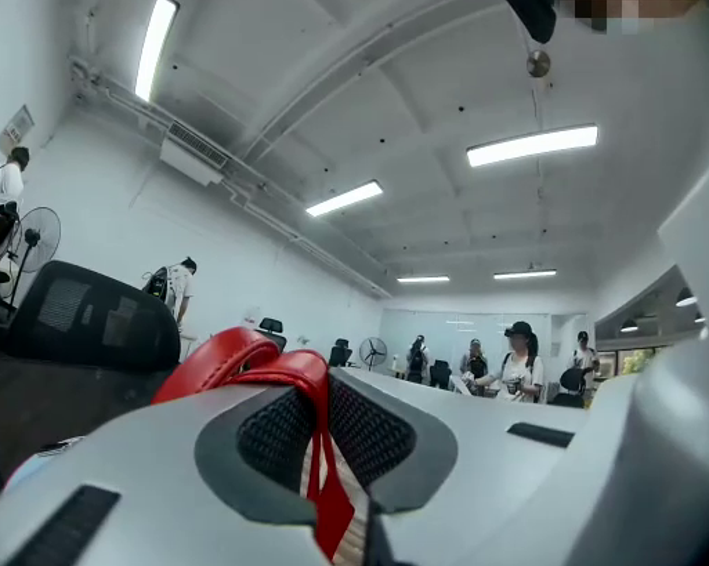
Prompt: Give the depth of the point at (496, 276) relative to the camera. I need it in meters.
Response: 4.005 m

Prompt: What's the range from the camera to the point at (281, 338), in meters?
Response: 2.805 m

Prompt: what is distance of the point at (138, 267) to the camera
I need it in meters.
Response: 1.973 m

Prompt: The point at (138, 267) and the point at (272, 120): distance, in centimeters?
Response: 268.3 cm

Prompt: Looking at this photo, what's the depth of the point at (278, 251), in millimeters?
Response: 3849 mm

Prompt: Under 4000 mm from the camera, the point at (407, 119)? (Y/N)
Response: Y

